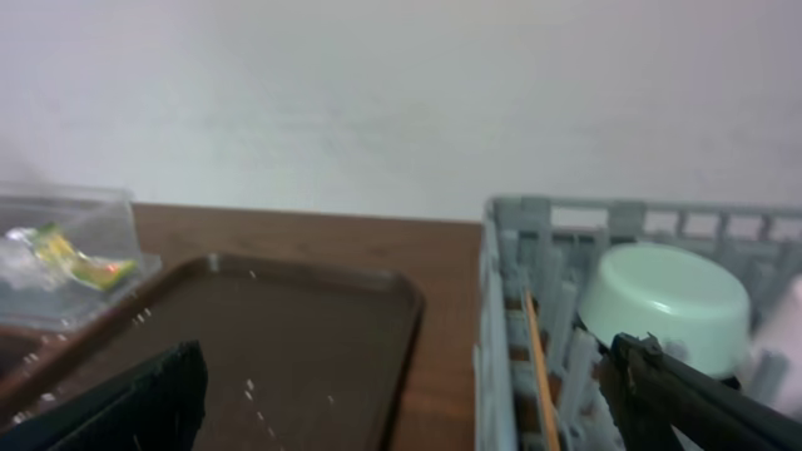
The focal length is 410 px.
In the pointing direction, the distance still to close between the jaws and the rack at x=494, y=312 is 14.5 centimeters.
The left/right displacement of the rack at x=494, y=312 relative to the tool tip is 6.2 centimeters to the right.
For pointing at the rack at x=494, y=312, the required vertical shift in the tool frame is down.
